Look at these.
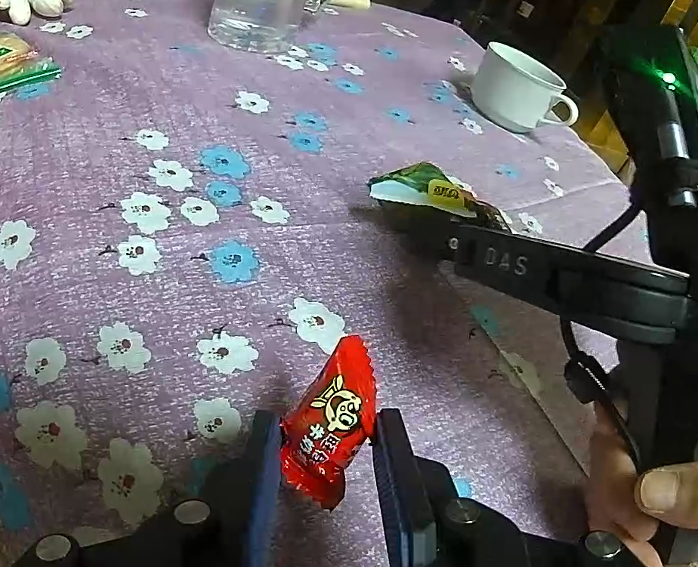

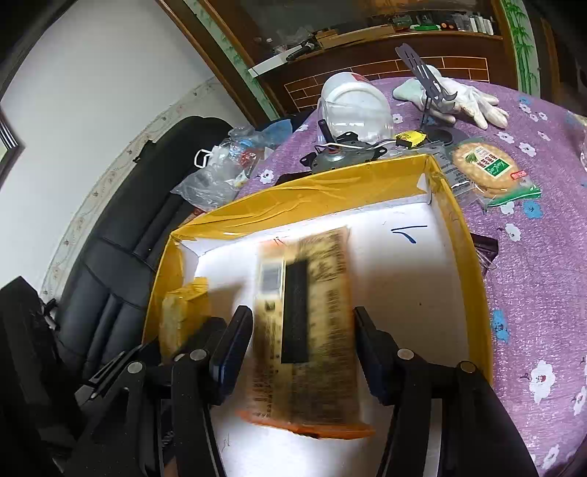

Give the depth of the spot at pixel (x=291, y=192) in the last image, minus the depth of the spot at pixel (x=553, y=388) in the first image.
-2.5 in.
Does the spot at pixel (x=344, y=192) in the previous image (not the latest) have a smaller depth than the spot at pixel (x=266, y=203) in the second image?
No.
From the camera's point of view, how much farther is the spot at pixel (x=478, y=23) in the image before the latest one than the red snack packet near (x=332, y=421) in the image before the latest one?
114.5 in.
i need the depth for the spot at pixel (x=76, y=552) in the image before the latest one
2.4 in.
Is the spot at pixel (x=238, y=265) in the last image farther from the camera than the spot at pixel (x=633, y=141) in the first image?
Yes.
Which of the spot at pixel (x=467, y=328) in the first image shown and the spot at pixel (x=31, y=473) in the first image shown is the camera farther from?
The spot at pixel (x=467, y=328) in the first image shown.
